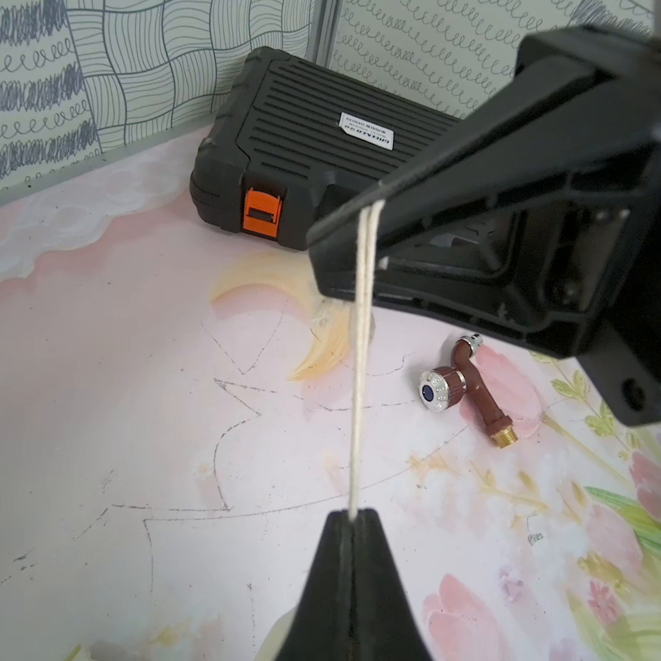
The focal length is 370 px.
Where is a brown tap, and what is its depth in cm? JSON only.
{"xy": [453, 382], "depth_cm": 35.6}
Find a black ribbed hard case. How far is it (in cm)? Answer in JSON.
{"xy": [276, 147], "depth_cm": 39.5}
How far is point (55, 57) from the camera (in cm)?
35.4
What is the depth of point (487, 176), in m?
0.083
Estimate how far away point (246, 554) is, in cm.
27.1
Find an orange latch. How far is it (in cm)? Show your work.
Location: (261, 205)
Endpoints: (258, 233), (264, 193)
Size in the image = √((264 − 258)² + (233 − 193)²) = 40 px
Real size ≈ 4.4 cm
Depth = focal length × real size / size in the image = 370 × 4.4 / 40 = 40.7 cm
